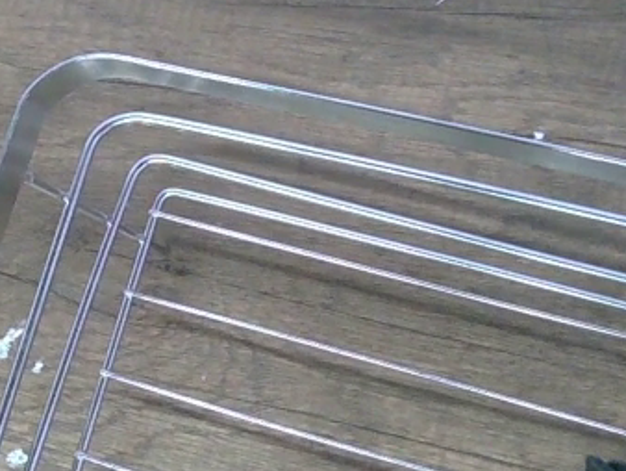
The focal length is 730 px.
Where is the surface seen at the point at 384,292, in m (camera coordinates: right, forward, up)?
(0.027, 0.283, -0.022)

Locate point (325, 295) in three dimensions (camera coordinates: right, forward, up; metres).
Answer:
(0.004, 0.283, -0.023)

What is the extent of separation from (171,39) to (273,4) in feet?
0.149

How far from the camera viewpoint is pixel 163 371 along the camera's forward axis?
0.278 meters

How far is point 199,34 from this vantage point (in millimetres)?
303

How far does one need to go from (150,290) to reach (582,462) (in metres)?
0.172

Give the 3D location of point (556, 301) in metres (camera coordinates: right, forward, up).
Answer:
(0.090, 0.282, -0.025)

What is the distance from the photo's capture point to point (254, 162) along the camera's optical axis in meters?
0.293

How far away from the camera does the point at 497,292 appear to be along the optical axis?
283 millimetres

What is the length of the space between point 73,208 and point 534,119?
0.184m

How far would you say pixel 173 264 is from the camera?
11.24 inches

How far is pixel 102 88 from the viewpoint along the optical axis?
300 millimetres

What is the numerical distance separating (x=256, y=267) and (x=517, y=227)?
10.1 cm

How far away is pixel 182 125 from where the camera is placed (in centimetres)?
23.6

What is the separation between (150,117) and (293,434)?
128 mm

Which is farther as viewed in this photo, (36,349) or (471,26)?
(471,26)

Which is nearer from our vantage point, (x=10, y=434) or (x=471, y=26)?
(x=10, y=434)

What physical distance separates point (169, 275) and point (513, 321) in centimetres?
13.3

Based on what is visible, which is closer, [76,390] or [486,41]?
[76,390]

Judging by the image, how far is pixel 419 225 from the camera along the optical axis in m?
0.261

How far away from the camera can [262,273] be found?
285 mm
